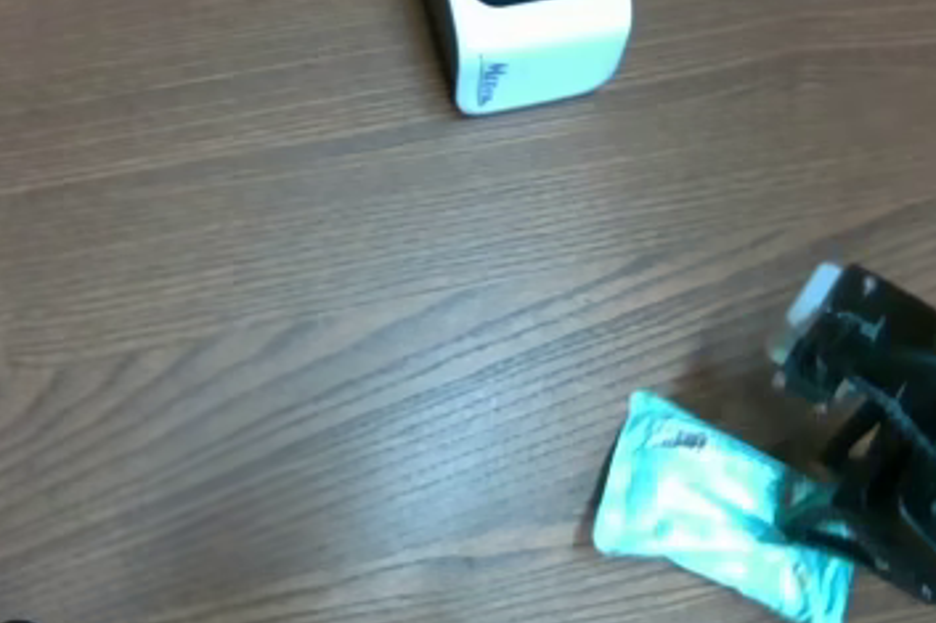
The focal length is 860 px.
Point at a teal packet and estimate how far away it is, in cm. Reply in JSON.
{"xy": [696, 499], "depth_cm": 42.2}
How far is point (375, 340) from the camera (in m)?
0.425
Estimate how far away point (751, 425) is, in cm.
44.5
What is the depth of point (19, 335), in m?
0.401
